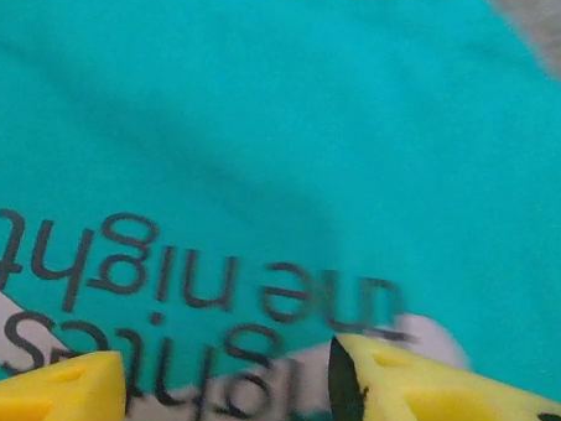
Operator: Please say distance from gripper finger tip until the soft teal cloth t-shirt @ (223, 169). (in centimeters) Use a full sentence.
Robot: Measured from the fingertips, the soft teal cloth t-shirt @ (223, 169) is 6 cm away.
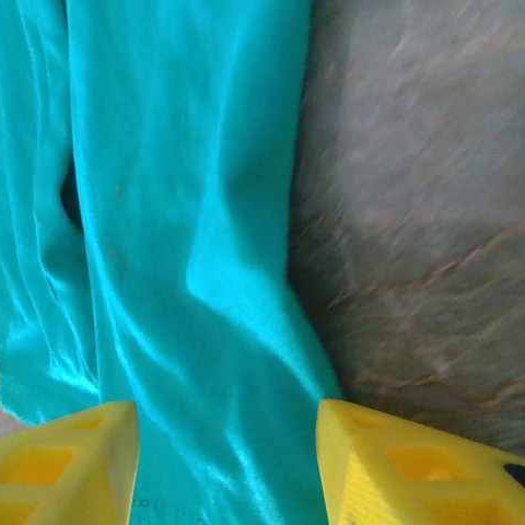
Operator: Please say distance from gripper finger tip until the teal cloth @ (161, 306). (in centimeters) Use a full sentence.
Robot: Measured from the fingertips, the teal cloth @ (161, 306) is 4 cm away.
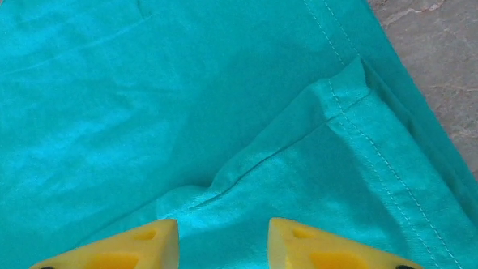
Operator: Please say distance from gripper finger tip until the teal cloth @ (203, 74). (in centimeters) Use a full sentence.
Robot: Measured from the fingertips, the teal cloth @ (203, 74) is 8 cm away.
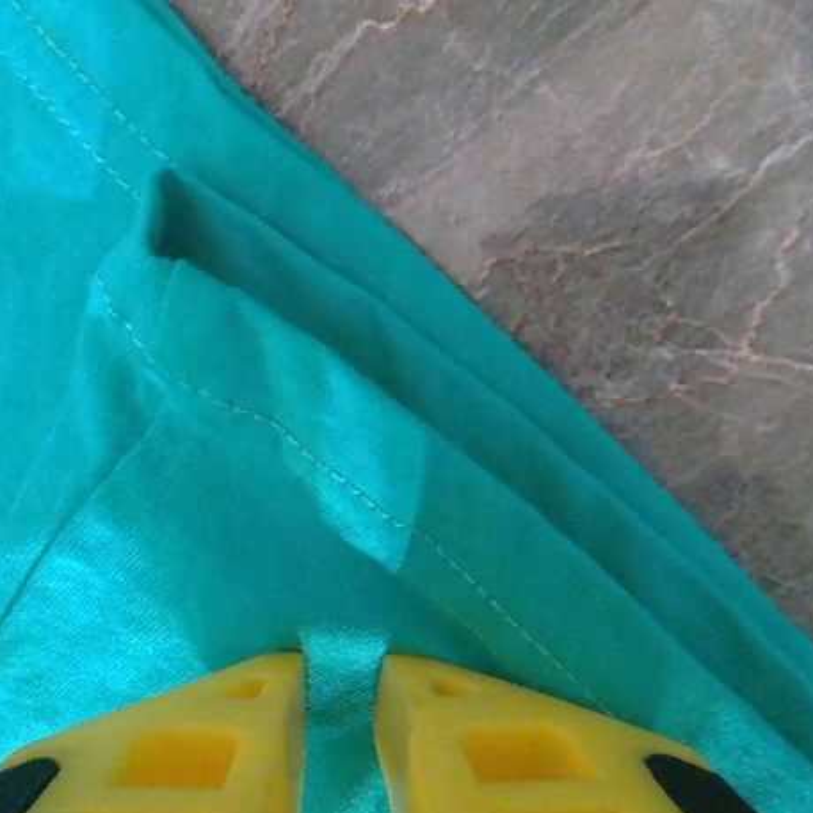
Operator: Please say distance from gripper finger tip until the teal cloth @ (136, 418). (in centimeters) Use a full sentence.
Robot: Measured from the fingertips, the teal cloth @ (136, 418) is 5 cm away.
